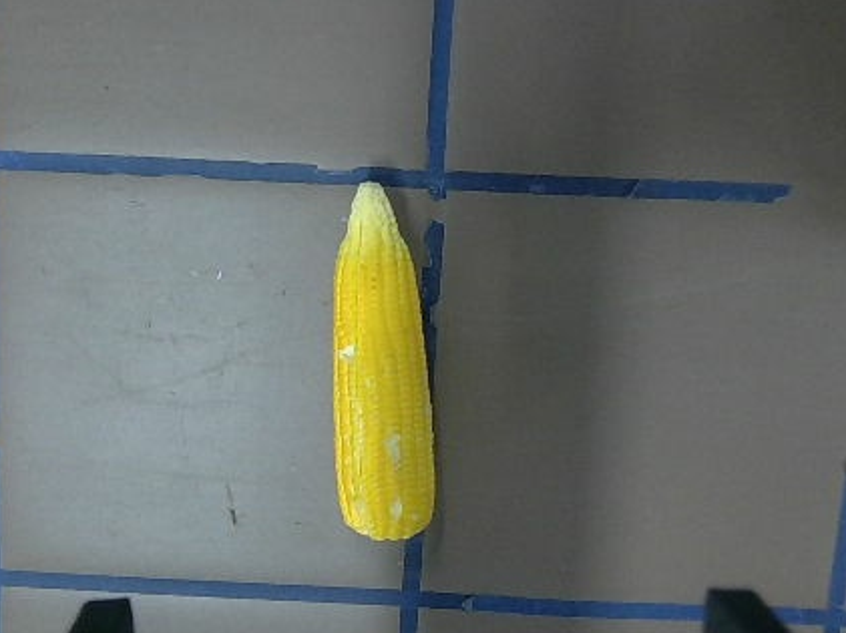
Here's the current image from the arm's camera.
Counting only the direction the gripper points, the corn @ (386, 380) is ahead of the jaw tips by 29.7 cm.
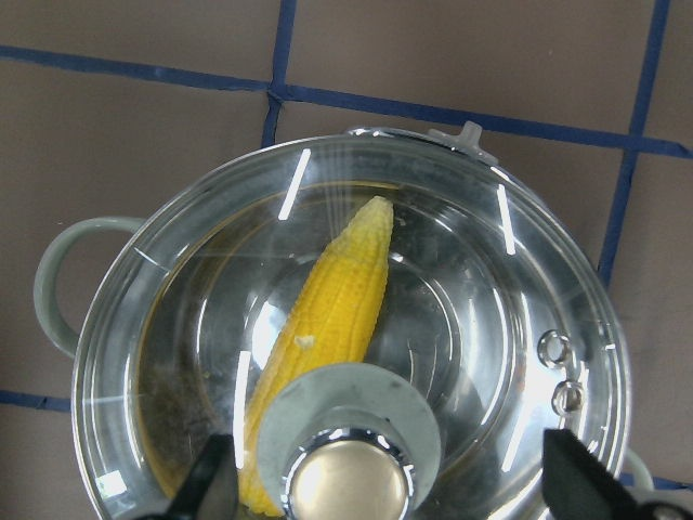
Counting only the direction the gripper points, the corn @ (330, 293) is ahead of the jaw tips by 10.2 cm.
